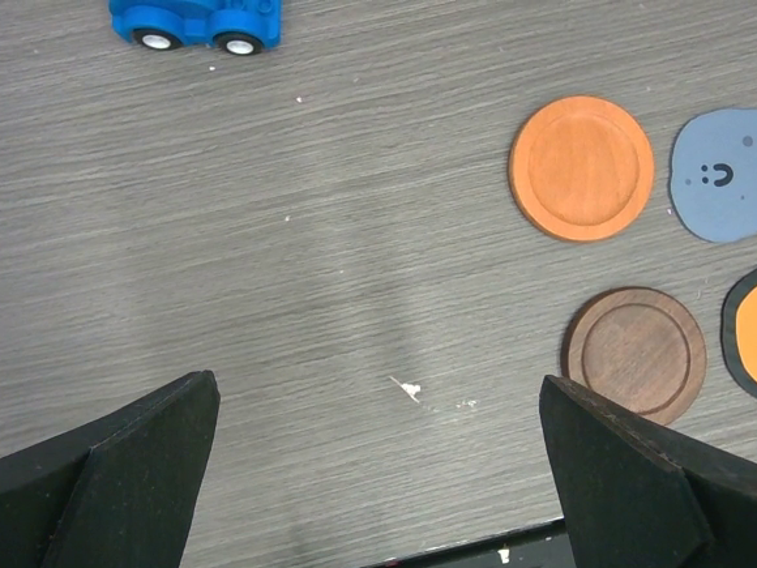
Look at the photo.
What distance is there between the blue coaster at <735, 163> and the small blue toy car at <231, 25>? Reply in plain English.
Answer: The distance from the blue coaster at <735, 163> to the small blue toy car at <231, 25> is 31.6cm.
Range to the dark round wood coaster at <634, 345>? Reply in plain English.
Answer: The distance from the camera to the dark round wood coaster at <634, 345> is 34.5cm.
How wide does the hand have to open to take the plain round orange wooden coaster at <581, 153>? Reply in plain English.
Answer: The real width of the plain round orange wooden coaster at <581, 153> is roughly 9.0cm.
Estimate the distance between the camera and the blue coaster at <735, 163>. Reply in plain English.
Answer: The image puts the blue coaster at <735, 163> at a depth of 35.3cm.
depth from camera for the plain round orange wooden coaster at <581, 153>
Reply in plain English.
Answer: The plain round orange wooden coaster at <581, 153> appears at a camera distance of 34.4cm.
